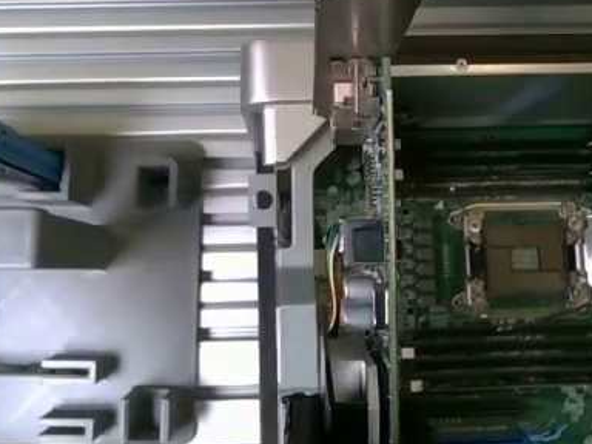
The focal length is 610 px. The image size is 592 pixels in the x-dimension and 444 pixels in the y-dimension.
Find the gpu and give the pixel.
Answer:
[353,253]

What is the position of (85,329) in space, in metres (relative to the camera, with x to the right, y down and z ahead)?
(-0.144, 0.073, 0.421)

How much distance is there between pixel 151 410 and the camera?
0.40 meters

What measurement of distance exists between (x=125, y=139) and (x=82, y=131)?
3.3cm

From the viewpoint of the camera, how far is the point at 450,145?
41.6cm

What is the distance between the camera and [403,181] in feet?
1.34

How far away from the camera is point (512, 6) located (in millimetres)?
448

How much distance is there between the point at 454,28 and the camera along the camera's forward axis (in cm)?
44.6

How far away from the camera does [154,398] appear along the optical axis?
15.92 inches

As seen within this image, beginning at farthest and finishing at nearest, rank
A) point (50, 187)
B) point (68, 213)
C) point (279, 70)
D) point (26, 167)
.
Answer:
point (68, 213), point (50, 187), point (26, 167), point (279, 70)

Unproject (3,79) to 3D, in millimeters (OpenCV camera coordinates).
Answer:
(-215, -105, 440)

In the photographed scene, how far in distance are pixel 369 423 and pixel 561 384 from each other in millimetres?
322

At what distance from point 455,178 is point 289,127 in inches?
7.28

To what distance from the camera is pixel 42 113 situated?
43.8cm

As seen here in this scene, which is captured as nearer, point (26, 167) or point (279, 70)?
point (279, 70)

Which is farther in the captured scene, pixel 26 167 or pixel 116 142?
pixel 116 142

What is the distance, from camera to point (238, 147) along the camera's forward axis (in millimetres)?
436

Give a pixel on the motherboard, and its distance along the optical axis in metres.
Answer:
[580,315], 0.409 metres

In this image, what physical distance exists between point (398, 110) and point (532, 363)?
7.44 inches
